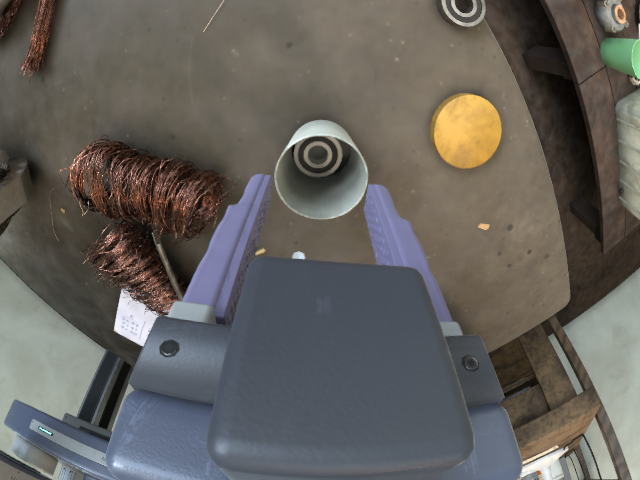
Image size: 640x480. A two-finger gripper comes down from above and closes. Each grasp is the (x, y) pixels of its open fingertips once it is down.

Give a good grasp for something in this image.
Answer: [[440, 172], [488, 87]]

